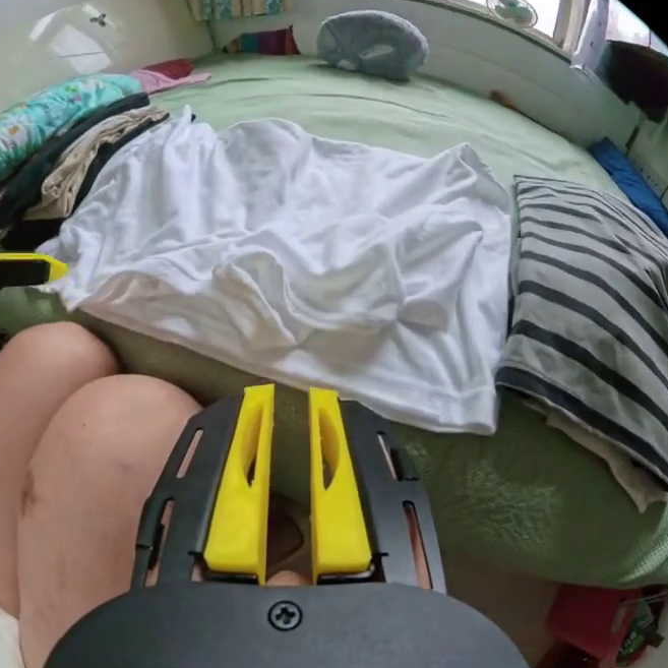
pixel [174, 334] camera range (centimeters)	21.0
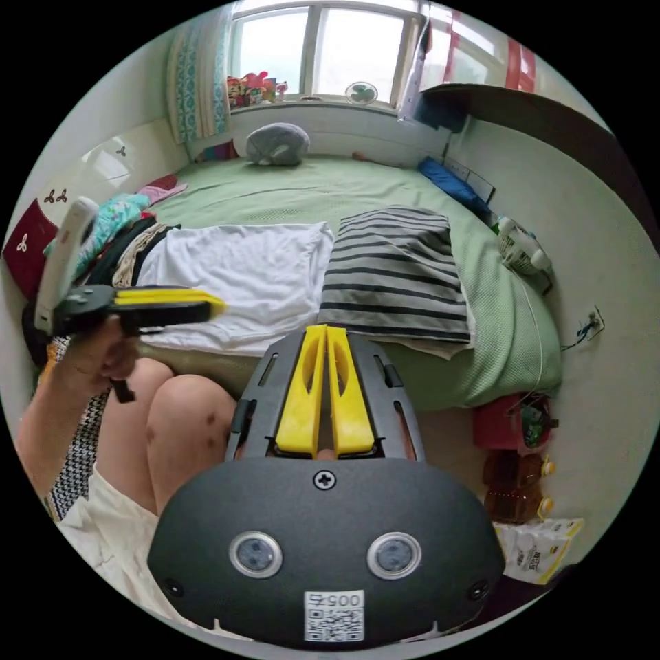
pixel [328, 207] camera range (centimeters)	57.8
